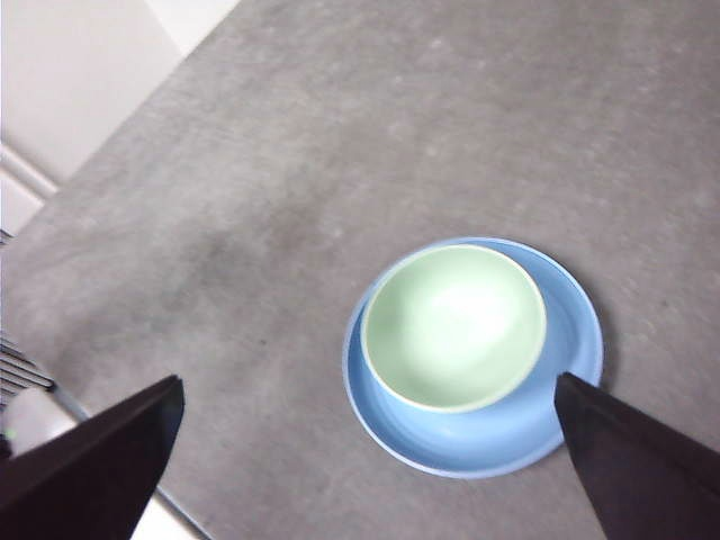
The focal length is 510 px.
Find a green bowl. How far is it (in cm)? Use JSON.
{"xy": [453, 325], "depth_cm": 43.4}
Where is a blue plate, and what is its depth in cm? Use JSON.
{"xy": [496, 439], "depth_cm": 37.6}
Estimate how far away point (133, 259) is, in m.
0.625
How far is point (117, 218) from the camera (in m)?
0.679
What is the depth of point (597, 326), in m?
0.377
